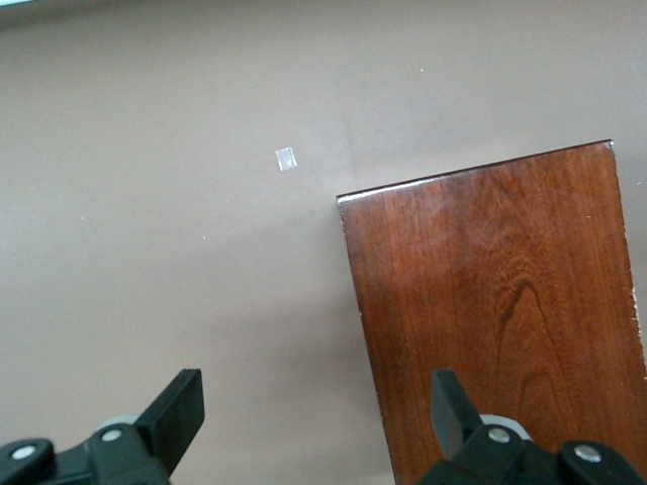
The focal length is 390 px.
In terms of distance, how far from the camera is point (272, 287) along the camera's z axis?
577mm

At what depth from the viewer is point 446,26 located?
54.4 cm

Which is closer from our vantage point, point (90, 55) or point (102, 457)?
point (102, 457)

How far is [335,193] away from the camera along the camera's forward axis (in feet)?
1.853

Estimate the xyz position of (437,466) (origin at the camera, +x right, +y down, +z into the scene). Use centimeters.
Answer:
(2.5, 4.9, 8.7)

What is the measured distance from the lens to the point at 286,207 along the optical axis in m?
0.568

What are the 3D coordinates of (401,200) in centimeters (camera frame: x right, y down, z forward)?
(6.9, -4.2, 35.8)

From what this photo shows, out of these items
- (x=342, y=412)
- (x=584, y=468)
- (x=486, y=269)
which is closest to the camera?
(x=584, y=468)

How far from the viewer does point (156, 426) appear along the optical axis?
117mm

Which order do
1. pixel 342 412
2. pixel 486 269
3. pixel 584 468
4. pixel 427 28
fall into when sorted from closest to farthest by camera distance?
pixel 584 468 < pixel 486 269 < pixel 427 28 < pixel 342 412

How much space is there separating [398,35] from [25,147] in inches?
22.07

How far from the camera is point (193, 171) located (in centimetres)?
56.5

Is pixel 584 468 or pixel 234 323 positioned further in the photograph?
pixel 234 323

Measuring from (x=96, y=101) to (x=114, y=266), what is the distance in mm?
240

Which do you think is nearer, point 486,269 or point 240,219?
point 486,269

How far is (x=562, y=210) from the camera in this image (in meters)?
0.357

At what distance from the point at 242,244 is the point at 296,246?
8.0 centimetres

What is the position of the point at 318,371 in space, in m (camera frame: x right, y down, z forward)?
(-0.012, 0.186, 0.585)

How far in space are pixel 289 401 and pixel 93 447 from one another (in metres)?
0.520

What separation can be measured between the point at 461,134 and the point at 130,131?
0.475 m

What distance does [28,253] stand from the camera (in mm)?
578

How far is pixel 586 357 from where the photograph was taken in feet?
1.208

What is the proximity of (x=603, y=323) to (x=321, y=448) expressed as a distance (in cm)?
42.3
